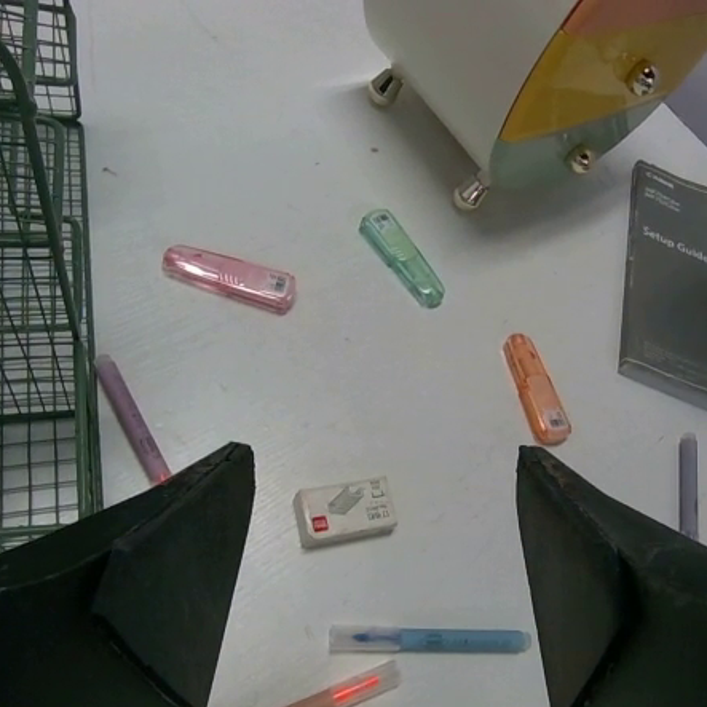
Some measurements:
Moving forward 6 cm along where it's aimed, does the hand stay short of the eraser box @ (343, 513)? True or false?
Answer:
True.
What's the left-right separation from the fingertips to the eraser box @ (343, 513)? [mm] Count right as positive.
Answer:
-30
